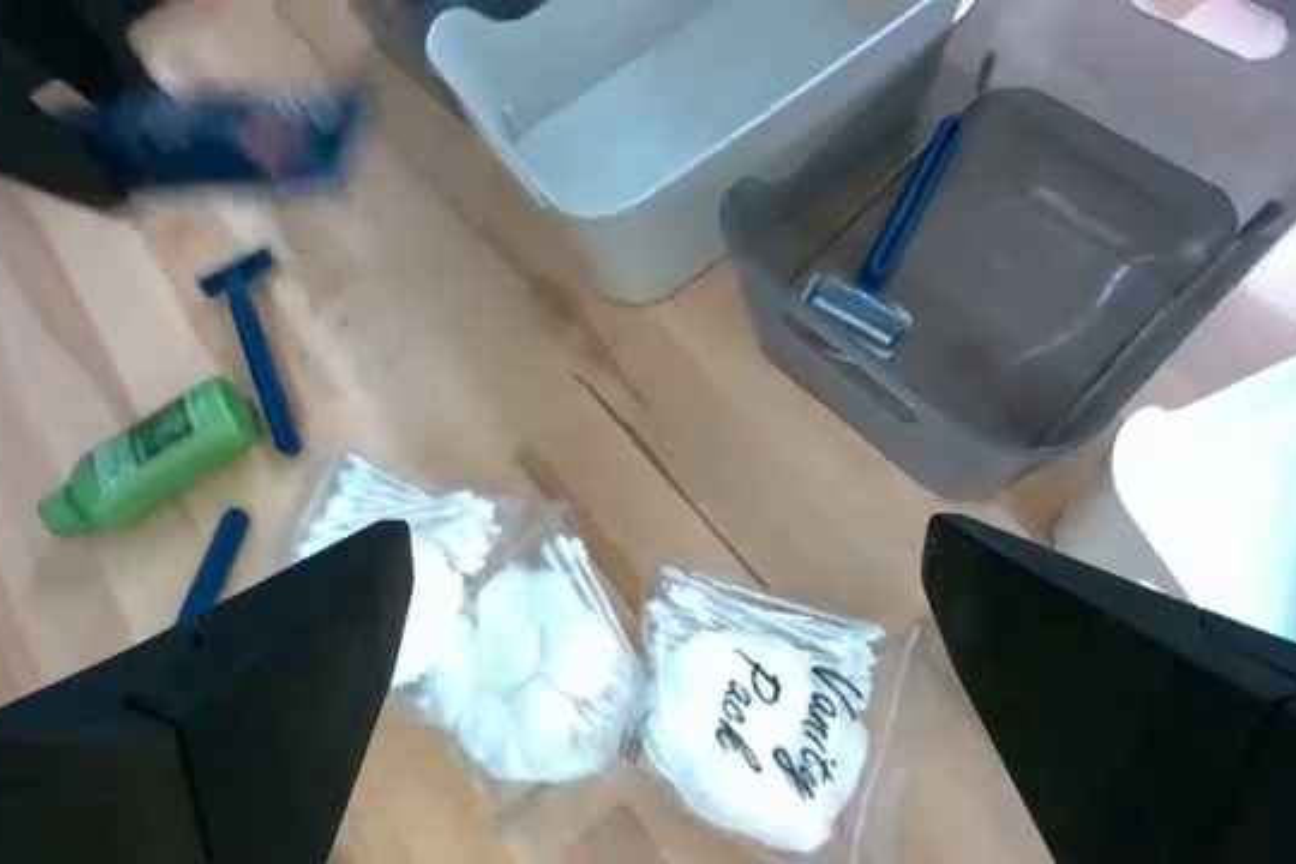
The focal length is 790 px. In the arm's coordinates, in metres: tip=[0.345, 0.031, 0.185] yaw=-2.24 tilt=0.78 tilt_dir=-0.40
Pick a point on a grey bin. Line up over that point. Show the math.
Grey bin: at (1098, 337)
Where the gripper would land: (772, 671)
Offset right in the image ≈ 0.134 m
Offset up in the image ≈ 0.125 m
Image right, in the arm's axes = (cos(yaw), sin(yaw)) = (cos(-2.24), sin(-2.24)) = (-0.620, -0.784)
Image up, in the arm's axes = (-sin(yaw), cos(yaw)) = (0.784, -0.620)
Move = offset right × image right + offset up × image up = 0.134 × (-0.620, -0.784) + 0.125 × (0.784, -0.620) = (0.015, -0.183) m
New position = tip + move = (0.345, 0.031) + (0.015, -0.183) = (0.360, -0.152) m
Length of the move = √(0.015² + (-0.183)²) = 0.184 m
Already lined up (within 0.02 m)? 0.184 ≥ 0.02, so no
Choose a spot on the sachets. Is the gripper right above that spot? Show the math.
Sachets: at (567, 649)
Where the gripper would land: (772, 671)
Offset right in the image ≈ -0.070 m
Offset up in the image ≈ 0.008 m
Image right, in the arm's axes = (cos(yaw), sin(yaw)) = (cos(-2.24), sin(-2.24)) = (-0.620, -0.784)
Image up, in the arm's axes = (-sin(yaw), cos(yaw)) = (0.784, -0.620)
Move = offset right × image right + offset up × image up = -0.070 × (-0.620, -0.784) + 0.008 × (0.784, -0.620) = (0.050, 0.050) m
New position = tip + move = (0.345, 0.031) + (0.050, 0.050) = (0.395, 0.081) m
Length of the move = √(0.050² + 0.050²) = 0.071 m
Lined up (within 0.02 m)? 0.071 ≥ 0.02, so no
